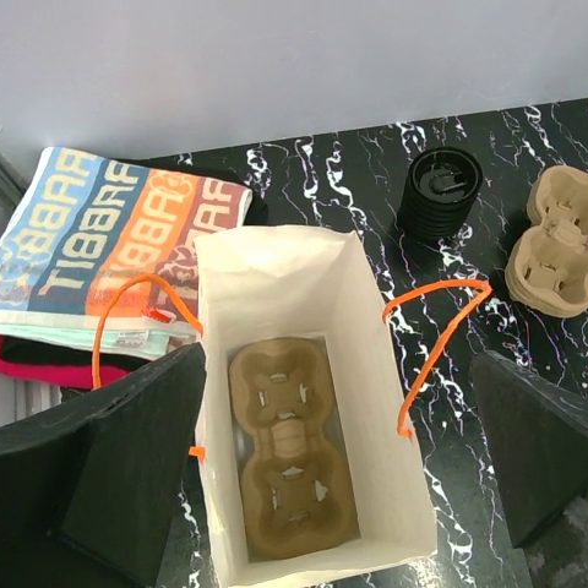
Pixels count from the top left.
- For the next grasp on the bag at (273,282), shift left or shift right?
- I'm going with left.
- how much further does the gripper need to advance to be level with the bag at (273,282)
Roughly is fine.
- 175 millimeters ahead.
